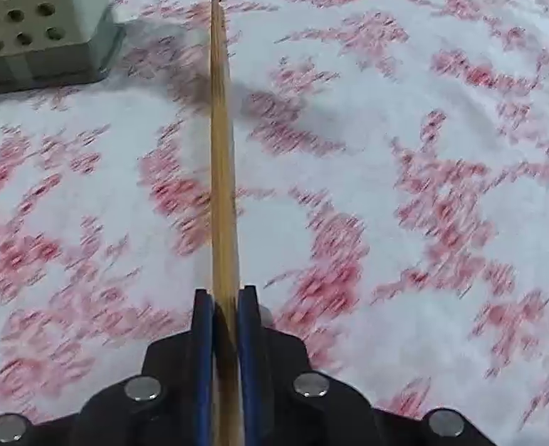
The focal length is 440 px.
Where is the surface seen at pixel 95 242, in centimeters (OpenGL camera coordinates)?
(-6.4, -0.8, -14.7)

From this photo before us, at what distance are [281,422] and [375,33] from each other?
218 millimetres

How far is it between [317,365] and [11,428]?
85 millimetres

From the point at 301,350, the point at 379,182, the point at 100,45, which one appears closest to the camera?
the point at 301,350

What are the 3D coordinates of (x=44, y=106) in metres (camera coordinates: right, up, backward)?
(-0.115, 0.058, -0.194)

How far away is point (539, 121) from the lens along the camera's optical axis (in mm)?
186

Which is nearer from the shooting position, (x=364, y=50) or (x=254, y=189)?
(x=254, y=189)

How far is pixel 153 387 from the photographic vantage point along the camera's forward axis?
0.245 feet

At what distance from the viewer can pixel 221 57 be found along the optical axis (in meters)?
0.194

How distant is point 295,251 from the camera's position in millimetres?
145

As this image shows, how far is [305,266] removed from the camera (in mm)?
142

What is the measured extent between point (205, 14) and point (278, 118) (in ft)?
0.351

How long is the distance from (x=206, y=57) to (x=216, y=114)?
0.062m

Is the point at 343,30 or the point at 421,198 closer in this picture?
the point at 421,198

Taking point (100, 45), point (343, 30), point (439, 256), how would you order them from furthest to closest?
point (343, 30) > point (100, 45) > point (439, 256)

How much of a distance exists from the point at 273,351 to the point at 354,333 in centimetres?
4.5

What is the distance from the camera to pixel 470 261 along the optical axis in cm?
14.2

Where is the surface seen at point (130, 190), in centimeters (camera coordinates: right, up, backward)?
(-5.5, 1.2, -16.1)

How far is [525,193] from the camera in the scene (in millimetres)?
159

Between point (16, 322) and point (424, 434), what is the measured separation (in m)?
0.128

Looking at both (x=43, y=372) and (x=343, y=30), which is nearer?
(x=43, y=372)

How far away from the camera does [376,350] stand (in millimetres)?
125

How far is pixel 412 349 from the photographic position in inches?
4.90
